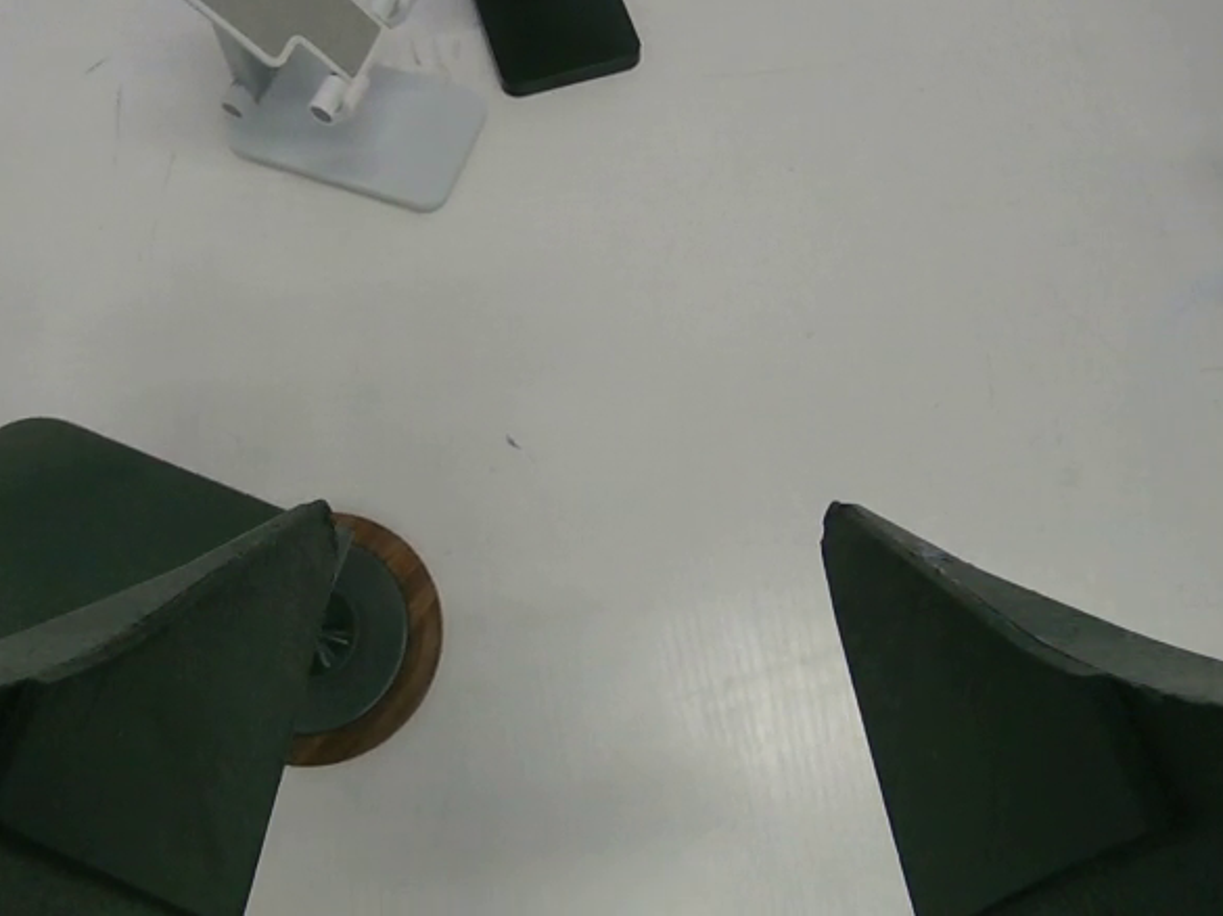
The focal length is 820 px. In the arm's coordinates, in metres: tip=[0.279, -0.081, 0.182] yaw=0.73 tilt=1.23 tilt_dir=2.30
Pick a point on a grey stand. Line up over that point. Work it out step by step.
Grey stand: at (300, 19)
Spot straight below the gripper: (590, 626)
Error right in the picture ≈ -0.111 m
Error up in the picture ≈ 0.220 m
Picture right, in the arm's axes = (cos(yaw), sin(yaw)) = (cos(0.73), sin(0.73)) = (0.745, 0.667)
Picture up, in the arm's axes = (-sin(yaw), cos(yaw)) = (-0.667, 0.745)
Move = error right × picture right + error up × picture up = -0.111 × (0.745, 0.667) + 0.220 × (-0.667, 0.745) = (-0.229, 0.090) m
Goal = tip + move = (0.279, -0.081) + (-0.229, 0.090) = (0.050, 0.009) m
Distance to move = √((-0.229)² + 0.090²) = 0.246 m
Lined up already (within 0.02 m)? 0.246 ≥ 0.02, so no
